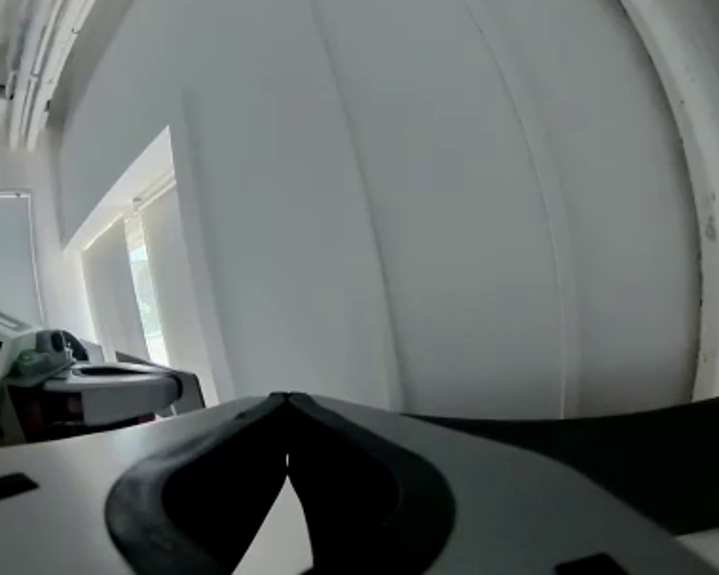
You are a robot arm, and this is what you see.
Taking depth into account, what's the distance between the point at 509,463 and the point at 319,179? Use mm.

550

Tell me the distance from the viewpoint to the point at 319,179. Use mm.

538

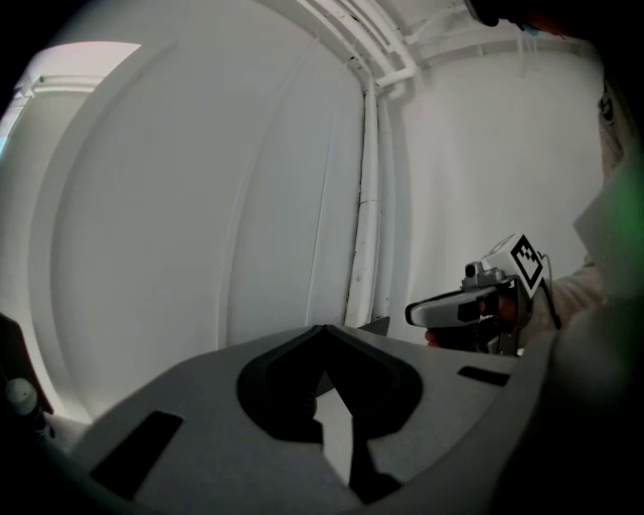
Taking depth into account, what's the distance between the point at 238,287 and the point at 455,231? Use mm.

1159

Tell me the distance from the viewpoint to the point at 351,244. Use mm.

712

